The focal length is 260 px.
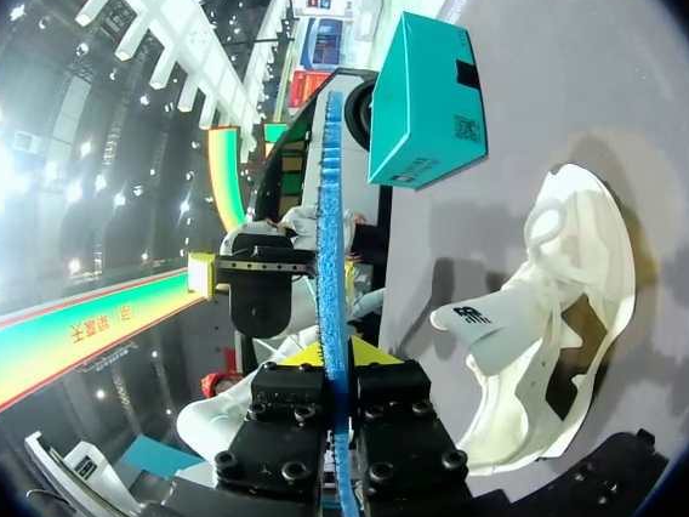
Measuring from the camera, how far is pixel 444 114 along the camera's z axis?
32.9cm

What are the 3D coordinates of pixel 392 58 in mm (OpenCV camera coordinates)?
(118, -474, 472)

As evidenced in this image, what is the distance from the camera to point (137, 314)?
418.4 centimetres

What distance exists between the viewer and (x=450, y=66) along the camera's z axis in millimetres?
321

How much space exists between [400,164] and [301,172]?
2340 mm

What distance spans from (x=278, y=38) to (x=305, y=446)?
883.7cm

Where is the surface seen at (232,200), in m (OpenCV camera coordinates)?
(-2.795, -1.415, 5.874)

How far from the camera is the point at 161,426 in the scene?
436.9 cm

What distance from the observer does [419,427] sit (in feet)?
0.205

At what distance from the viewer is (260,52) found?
18.212ft

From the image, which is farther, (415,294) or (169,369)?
(169,369)

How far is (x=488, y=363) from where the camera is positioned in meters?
0.117

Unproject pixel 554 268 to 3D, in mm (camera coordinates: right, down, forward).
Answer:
(152, 10, 140)

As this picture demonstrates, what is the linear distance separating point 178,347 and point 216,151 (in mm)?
5272

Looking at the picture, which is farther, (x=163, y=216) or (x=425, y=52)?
(x=163, y=216)

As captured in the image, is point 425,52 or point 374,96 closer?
point 425,52

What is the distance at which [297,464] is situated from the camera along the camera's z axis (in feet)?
0.163

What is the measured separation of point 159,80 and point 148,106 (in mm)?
641

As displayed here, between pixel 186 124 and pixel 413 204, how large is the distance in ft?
22.396

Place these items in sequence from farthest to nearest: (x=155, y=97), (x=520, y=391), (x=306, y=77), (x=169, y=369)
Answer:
1. (x=306, y=77)
2. (x=169, y=369)
3. (x=155, y=97)
4. (x=520, y=391)

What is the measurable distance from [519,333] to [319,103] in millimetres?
2973

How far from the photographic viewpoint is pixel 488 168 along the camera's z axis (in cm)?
34.5

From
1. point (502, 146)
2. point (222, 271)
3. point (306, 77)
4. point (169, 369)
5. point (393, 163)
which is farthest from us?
point (306, 77)
